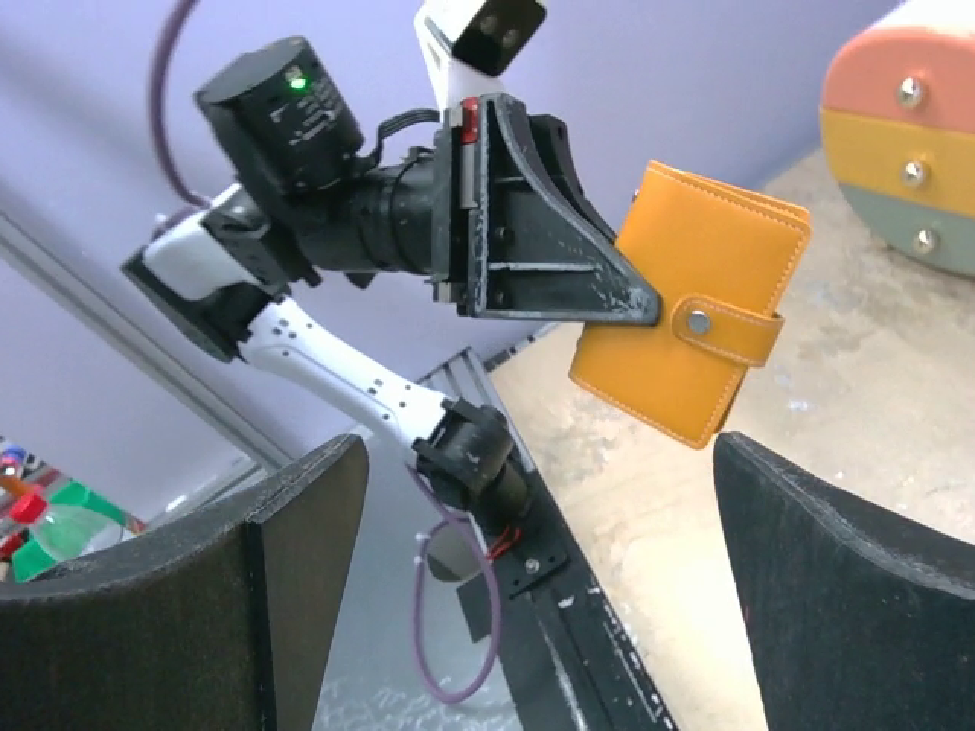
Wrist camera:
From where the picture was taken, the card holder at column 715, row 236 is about 269 mm away.
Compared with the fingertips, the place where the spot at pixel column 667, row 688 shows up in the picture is lower.
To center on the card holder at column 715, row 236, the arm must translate right.
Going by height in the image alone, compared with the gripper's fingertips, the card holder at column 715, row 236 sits higher.
